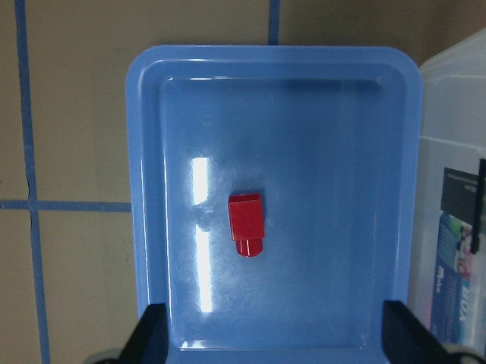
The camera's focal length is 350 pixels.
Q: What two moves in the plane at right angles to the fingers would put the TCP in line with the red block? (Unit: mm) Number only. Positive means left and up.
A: [11, 4]
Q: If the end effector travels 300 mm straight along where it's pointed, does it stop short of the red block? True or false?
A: False
